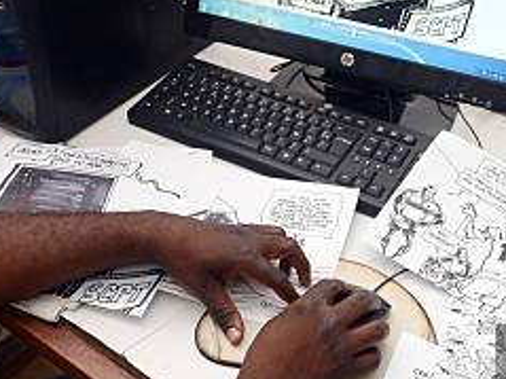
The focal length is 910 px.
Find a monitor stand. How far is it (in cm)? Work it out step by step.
Pixel: (367, 98)
Endpoints: (276, 75), (454, 121)
Size in pixels = √((454 - 276)² + (121 - 75)²) = 184 px
True size ≈ 23.3 cm
Depth = focal length × true size / size in pixels = 910 × 23.3 / 184 = 115.2 cm
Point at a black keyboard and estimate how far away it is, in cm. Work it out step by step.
Pixel: (280, 132)
Endpoints: (147, 94), (409, 168)
Size in pixels = √((409 - 147)² + (168 - 94)²) = 272 px
True size ≈ 31.5 cm
Depth = focal length × true size / size in pixels = 910 × 31.5 / 272 = 105.4 cm
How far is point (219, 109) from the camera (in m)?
1.073
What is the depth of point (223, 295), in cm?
86.3
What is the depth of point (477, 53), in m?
0.999
